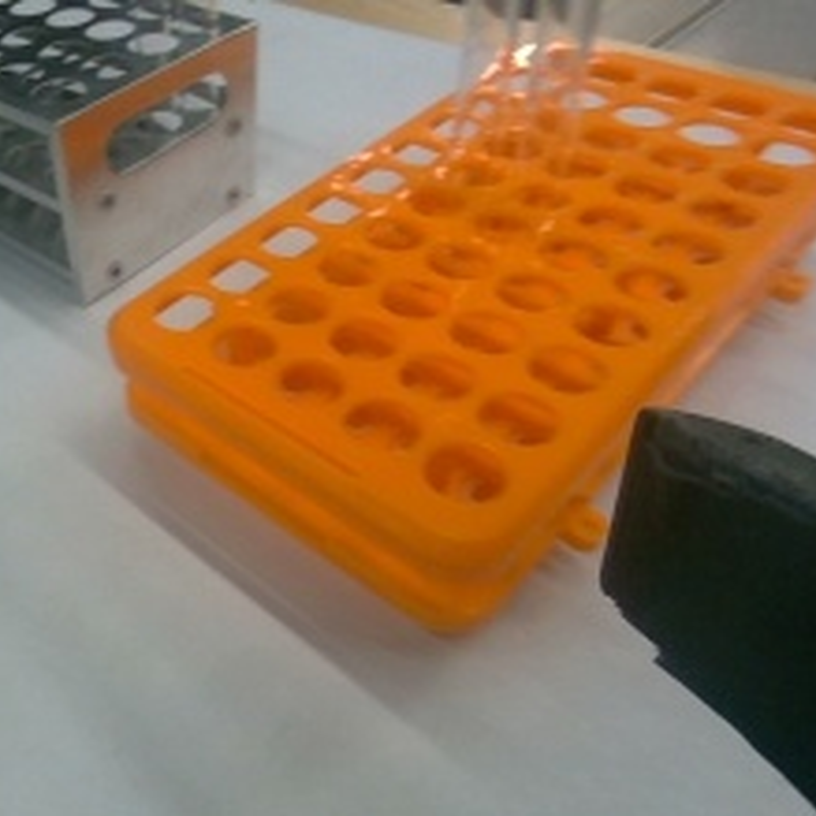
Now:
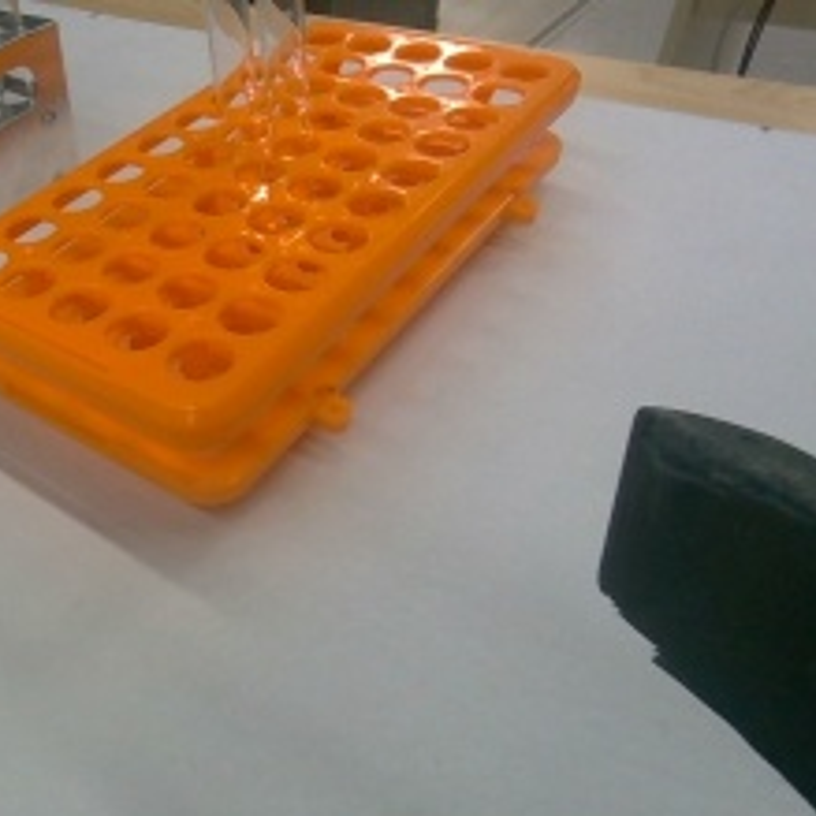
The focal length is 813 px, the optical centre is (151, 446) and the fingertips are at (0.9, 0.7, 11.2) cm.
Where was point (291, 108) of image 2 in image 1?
[528, 146]
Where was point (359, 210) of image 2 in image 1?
[633, 290]
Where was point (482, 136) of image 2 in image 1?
[774, 204]
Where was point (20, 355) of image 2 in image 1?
[236, 434]
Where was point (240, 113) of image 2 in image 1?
[464, 146]
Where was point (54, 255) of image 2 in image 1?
[269, 311]
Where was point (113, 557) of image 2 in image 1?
[325, 674]
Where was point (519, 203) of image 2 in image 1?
[788, 277]
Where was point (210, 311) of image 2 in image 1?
[468, 407]
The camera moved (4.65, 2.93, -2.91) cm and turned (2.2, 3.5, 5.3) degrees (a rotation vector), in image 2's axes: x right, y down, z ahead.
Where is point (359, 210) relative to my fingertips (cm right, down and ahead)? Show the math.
In image 1: (633, 290)
Lens distortion: small
Corrected for the turn = (633, 290) rotated by (-2.2, -3.5, -5.3) degrees = (551, 287)
Parallax in x = 551 - 359 = 192 px
Pixels from centre = 551 - 151 = 400 px
Depth = (focal length · move right - pixels from centre · move ahead) / parallax = (813 · 4.65 - 400 · (-2.91)) / 192 = (3780.45 - (-1164)) / 192 = 4944.45 / 192 = 25.8 cm
Right of the camera = (x - centre x) · depth / focal length = (359 - 151) · 25.8 / 813 = 6.6 cm
Down from the camera = (y - centre y) · depth / focal length = (210 - 446) · 25.8 / 813 = -7.5 cm
Offset = (right, down, depth) - fingertips = (6.6, -7.5, 25.8) - (0.9, 0.7, 11.2) = (5.7, -8.2, 14.6) cm
Between the fingers? no
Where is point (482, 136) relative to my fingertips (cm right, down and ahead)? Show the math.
In image 1: (774, 204)
Lens distortion: small
Corrected for the turn = (774, 204) rotated by (-2.2, -3.5, -5.3) degrees = (670, 196)
Parallax in x = 670 - 482 = 188 px
Pixels from centre = 670 - 151 = 519 px
Depth = (focal length · move right - pixels from centre · move ahead) / parallax = (813 · 4.65 - 519 · (-2.91)) / 188 = (3780.45 - (-1510.29)) / 188 = 5290.74 / 188 = 28.1 cm
Right of the camera = (x - centre x) · depth / focal length = (482 - 151) · 28.1 / 813 = 11.4 cm
Down from the camera = (y - centre y) · depth / focal length = (136 - 446) · 28.1 / 813 = -10.7 cm
Offset = (right, down, depth) - fingertips = (11.4, -10.7, 28.1) - (0.9, 0.7, 11.2) = (10.5, -11.4, 16.9) cm
Between the fingers? no
